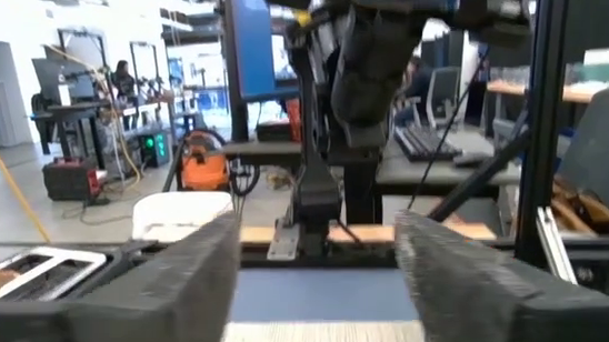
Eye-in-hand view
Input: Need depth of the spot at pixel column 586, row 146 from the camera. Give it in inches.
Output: I'd estimate 48.0in.
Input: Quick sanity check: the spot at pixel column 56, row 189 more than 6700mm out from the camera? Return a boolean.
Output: False
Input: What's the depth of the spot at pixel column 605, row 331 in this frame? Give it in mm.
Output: It's about 46mm away.
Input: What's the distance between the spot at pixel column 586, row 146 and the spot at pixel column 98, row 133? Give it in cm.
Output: Roughly 393.4cm.
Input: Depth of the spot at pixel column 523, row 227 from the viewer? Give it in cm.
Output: That's 61.2cm.
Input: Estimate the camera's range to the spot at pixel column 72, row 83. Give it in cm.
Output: About 339.5cm from the camera.
